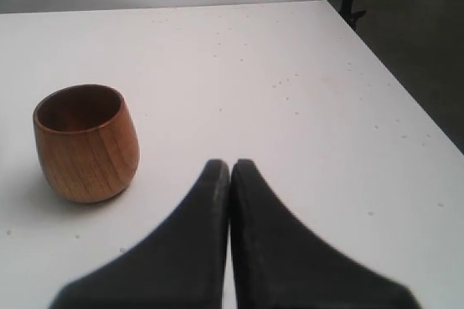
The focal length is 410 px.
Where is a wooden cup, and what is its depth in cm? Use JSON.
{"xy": [85, 136], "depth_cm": 29.6}
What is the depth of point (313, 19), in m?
0.644
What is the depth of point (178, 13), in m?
0.652
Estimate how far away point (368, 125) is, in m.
0.427
